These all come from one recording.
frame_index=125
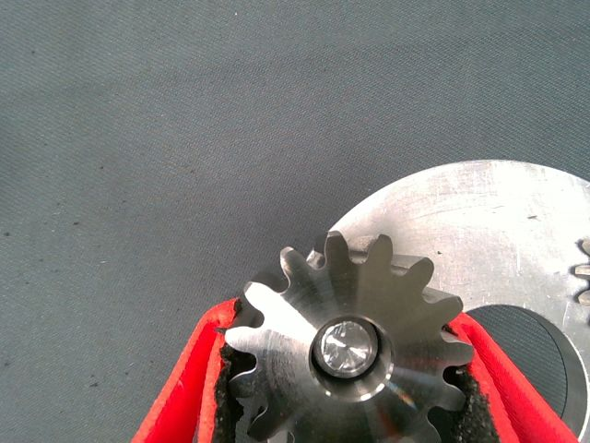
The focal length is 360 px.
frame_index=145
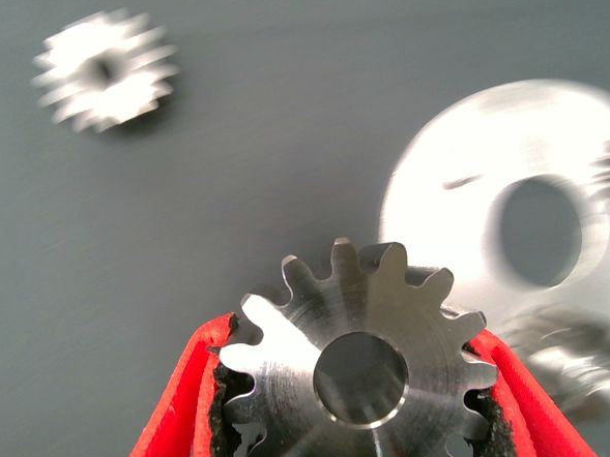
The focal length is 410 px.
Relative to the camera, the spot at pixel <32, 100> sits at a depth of 0.173 meters.
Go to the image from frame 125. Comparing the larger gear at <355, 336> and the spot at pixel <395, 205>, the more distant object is the spot at pixel <395, 205>.
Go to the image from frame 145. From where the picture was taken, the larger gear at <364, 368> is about 0.073 meters away.
